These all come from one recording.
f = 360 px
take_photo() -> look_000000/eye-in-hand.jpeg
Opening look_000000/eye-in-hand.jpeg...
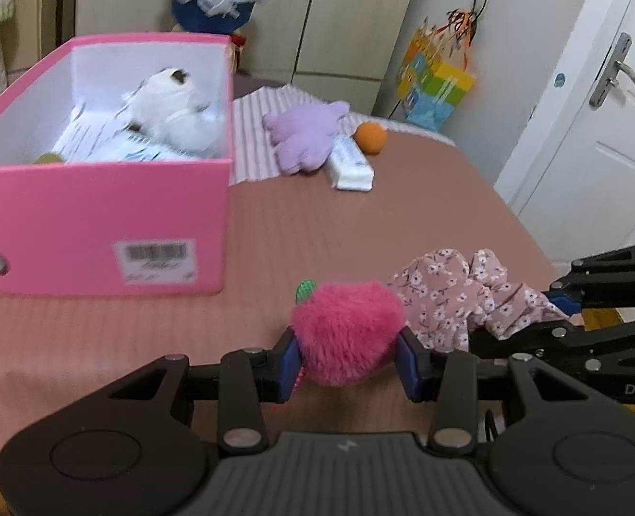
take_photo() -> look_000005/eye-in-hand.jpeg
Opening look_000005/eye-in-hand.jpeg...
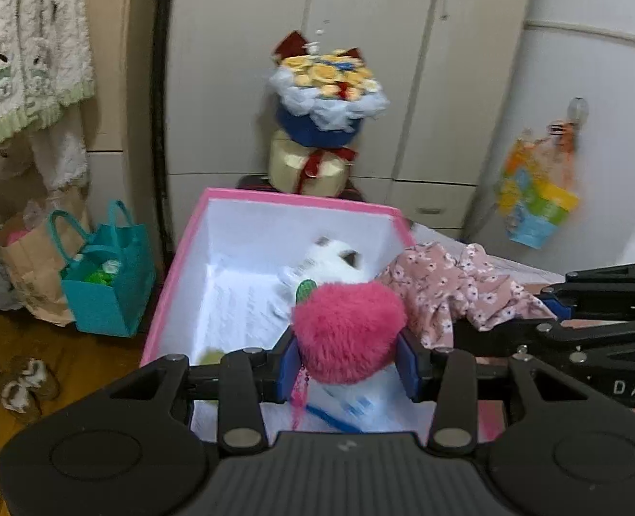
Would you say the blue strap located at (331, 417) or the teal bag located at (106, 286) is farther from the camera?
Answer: The teal bag
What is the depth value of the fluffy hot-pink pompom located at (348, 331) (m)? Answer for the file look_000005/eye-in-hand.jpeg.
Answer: 0.133 metres
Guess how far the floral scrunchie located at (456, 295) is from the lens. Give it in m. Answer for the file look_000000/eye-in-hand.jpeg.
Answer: 0.170 metres
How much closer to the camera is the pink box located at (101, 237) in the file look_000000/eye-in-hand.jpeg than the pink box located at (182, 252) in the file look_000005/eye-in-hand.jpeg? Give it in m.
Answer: 0.089 metres
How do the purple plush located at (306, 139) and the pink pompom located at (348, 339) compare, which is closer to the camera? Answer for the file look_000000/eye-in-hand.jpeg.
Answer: The pink pompom
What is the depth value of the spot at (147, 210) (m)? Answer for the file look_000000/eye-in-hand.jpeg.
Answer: 0.172 metres
